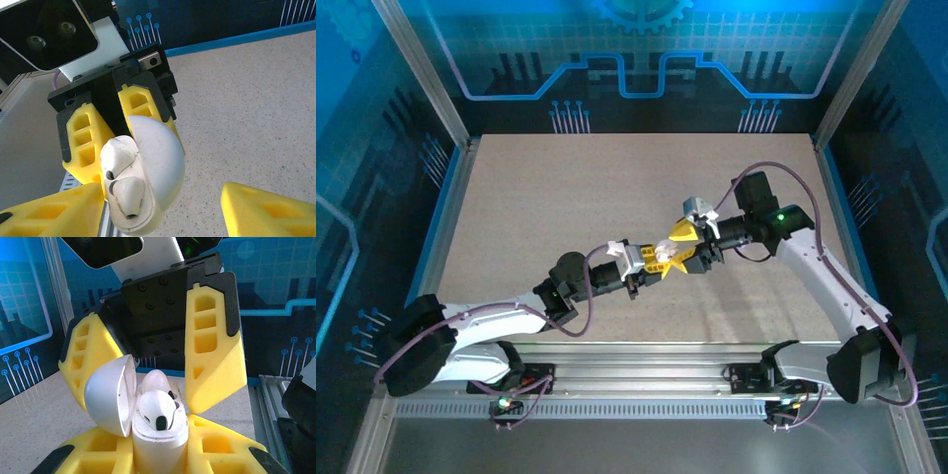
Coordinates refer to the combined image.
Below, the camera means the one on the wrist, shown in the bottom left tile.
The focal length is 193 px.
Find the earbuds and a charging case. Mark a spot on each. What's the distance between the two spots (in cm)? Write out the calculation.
Earbuds: at (158, 409), depth ≈ 6.4 cm
Charging case: at (161, 450), depth ≈ 6.0 cm
Gap in the image plane ≈ 1.2 cm
Depth gap = 6.4 - 6.0 = 0.4 cm
Straight-line distance = sqrt(gap in the image plane^2 + depth gap^2) = sqrt(1.2^2 + 0.4^2) = 1.3 cm
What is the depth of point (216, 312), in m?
0.09
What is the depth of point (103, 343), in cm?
12.9
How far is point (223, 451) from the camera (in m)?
0.07
